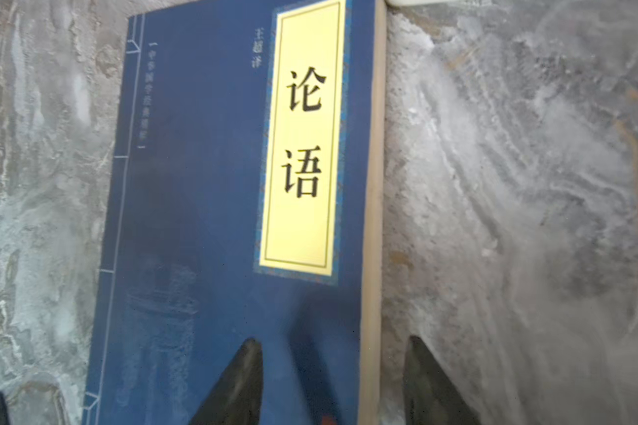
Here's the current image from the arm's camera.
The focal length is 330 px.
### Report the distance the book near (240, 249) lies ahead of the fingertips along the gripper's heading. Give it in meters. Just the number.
0.036

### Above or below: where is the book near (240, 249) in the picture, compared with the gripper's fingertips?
above

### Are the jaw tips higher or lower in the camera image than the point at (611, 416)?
higher

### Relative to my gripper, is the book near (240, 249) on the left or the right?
left

